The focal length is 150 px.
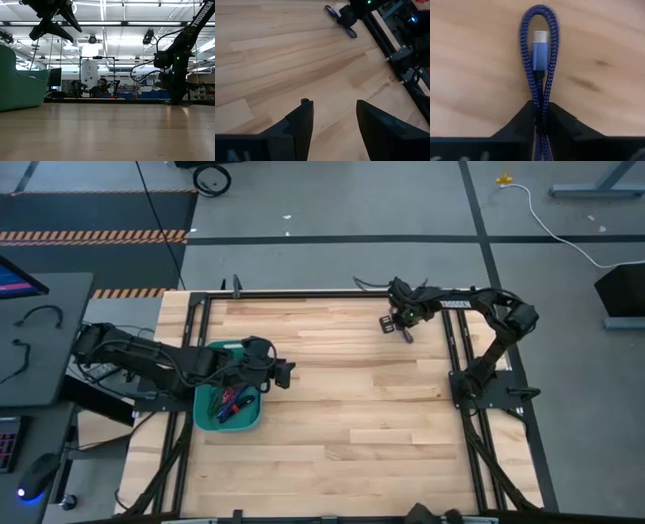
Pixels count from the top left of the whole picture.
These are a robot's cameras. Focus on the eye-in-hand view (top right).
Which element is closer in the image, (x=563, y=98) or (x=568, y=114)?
(x=568, y=114)

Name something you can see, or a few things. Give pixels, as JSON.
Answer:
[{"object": "blue USB-C cable", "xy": [539, 67]}]

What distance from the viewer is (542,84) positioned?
9.2cm

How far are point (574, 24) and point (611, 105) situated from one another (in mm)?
63

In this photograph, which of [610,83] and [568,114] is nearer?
[568,114]

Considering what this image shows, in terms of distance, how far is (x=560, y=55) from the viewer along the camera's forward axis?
10.0 centimetres

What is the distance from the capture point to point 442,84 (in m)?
0.10

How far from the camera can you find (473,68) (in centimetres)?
9.6

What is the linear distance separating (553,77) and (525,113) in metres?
0.03

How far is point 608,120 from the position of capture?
10.8 cm

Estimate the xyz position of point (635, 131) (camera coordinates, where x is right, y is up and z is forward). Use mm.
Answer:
(72, -38, 111)

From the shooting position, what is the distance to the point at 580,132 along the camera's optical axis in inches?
2.51

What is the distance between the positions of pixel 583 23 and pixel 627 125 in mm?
80

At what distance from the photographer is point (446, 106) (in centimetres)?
9.7

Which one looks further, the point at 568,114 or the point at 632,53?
the point at 632,53

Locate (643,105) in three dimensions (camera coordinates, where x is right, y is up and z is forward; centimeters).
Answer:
(7.6, -1.8, 10.9)

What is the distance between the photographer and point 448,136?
0.10 m

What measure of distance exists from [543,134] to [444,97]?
7.3 cm
